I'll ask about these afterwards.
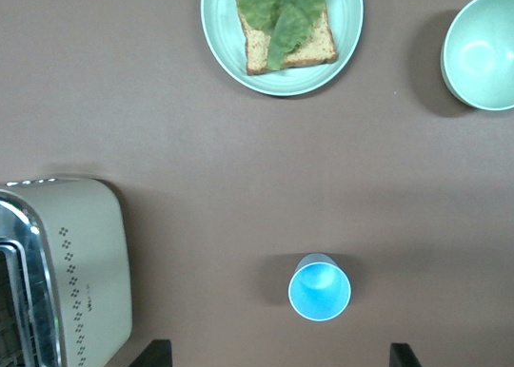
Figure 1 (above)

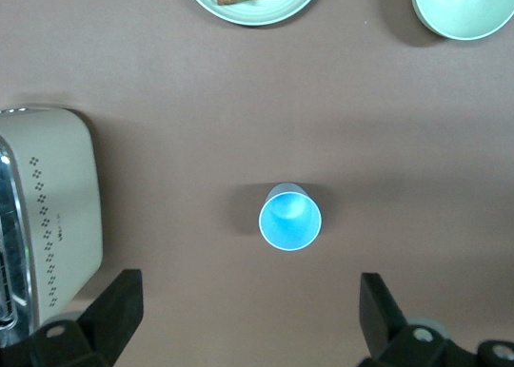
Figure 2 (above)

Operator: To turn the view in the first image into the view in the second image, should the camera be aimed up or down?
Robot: Down
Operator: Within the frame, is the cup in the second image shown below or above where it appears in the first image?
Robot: Above
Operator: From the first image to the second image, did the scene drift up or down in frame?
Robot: Up
